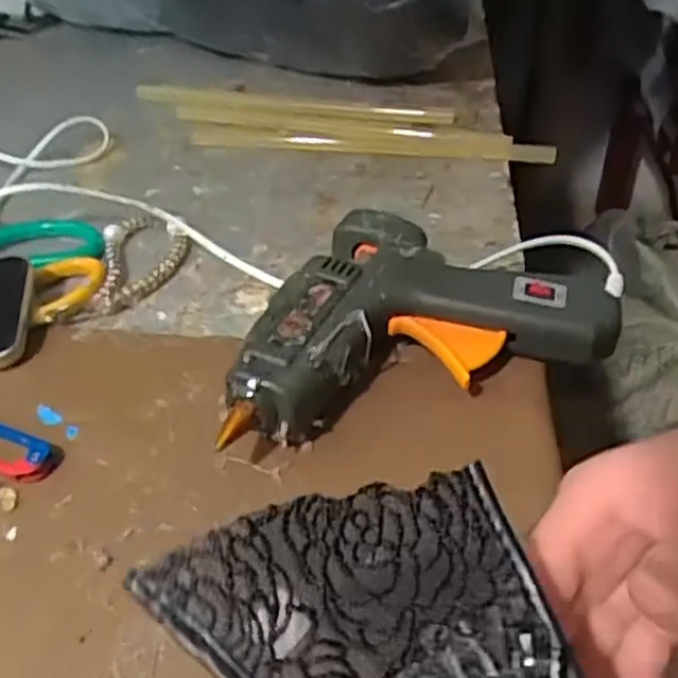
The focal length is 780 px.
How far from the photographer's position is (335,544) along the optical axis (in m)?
0.22

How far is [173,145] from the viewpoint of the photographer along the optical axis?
60.0 cm

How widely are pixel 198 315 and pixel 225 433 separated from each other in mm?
126

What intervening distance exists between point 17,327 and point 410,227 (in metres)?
0.23

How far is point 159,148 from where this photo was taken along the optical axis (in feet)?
1.99

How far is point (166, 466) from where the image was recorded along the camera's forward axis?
14.30 inches

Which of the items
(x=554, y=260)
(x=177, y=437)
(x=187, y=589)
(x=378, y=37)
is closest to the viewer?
(x=187, y=589)

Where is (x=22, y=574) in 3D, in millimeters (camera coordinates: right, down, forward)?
(-134, 100, 328)

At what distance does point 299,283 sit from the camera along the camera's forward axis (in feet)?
1.29

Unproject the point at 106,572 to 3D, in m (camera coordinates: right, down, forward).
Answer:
(-0.097, 0.097, 0.323)

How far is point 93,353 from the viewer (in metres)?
0.42

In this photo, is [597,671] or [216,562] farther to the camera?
[597,671]

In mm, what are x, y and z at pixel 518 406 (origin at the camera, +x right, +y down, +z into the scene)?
(88, 33, 384)

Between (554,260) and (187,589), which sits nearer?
(187,589)

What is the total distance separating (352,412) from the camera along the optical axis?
14.93 inches

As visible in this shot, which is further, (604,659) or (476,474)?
(604,659)

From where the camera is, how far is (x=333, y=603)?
0.699ft

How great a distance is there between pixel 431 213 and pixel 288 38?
0.25 metres

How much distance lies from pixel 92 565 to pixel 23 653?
0.04 meters

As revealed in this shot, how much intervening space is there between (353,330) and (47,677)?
0.19 m

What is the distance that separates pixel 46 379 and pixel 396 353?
0.19 meters

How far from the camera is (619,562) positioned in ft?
0.82

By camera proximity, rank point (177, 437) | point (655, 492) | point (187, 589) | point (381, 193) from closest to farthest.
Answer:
point (187, 589) → point (655, 492) → point (177, 437) → point (381, 193)
